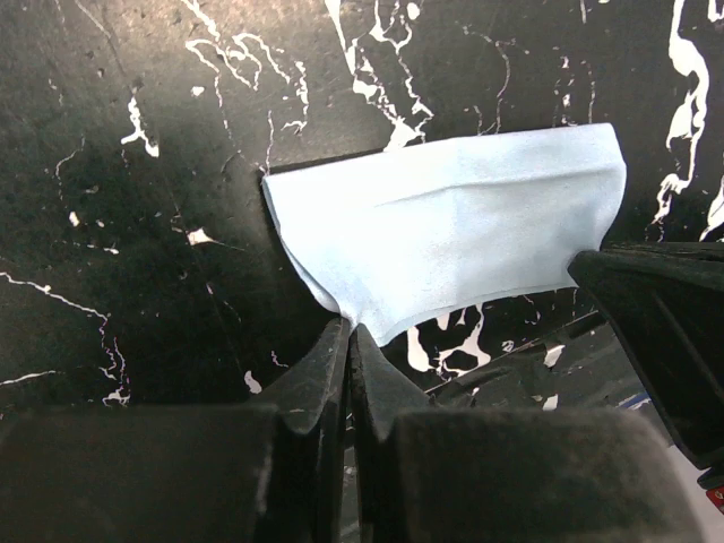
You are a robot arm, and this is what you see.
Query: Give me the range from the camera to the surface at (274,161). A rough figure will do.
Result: Approx. 14 cm.
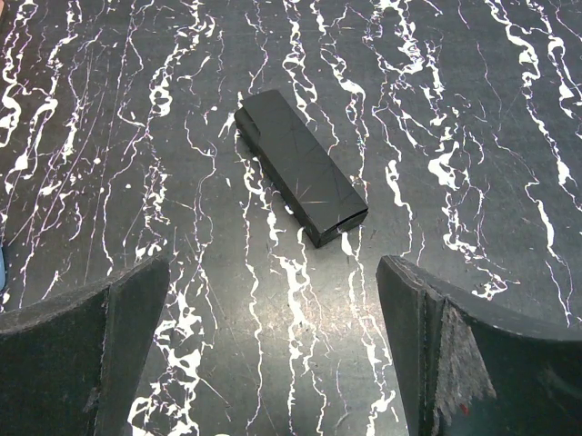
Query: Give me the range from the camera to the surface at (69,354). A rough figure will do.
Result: Approx. 8 cm.
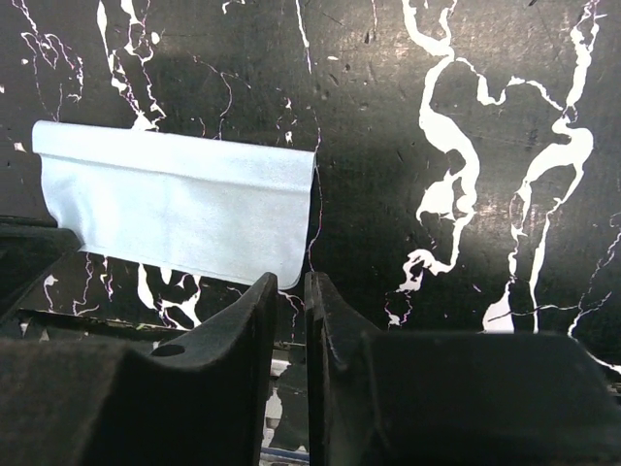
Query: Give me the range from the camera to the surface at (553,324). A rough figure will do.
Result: Approx. 16 cm.
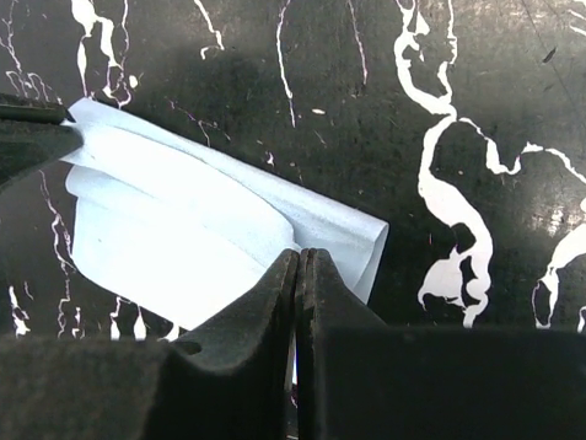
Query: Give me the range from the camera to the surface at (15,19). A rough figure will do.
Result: Approx. 21 cm.
